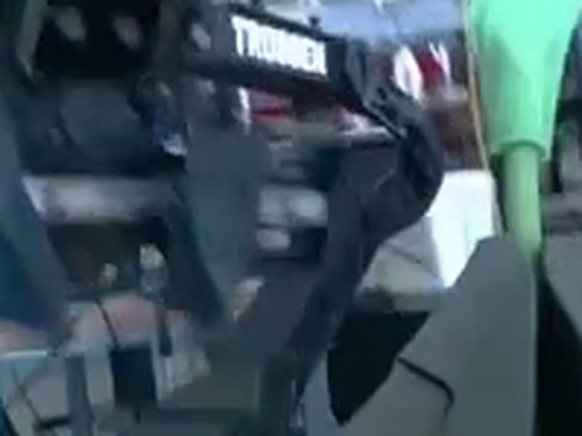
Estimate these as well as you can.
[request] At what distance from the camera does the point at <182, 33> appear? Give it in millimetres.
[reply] Estimated at 314 mm.
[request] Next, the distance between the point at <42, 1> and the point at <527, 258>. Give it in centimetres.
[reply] About 24.1 cm, straight-line.
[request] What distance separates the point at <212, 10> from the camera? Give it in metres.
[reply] I'd say 0.310 m.
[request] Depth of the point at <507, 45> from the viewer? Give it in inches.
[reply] I'd say 4.7 in.
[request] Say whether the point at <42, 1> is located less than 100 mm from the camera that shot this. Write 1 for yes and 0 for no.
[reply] 0
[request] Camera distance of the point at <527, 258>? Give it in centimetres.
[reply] Its depth is about 9.6 cm.
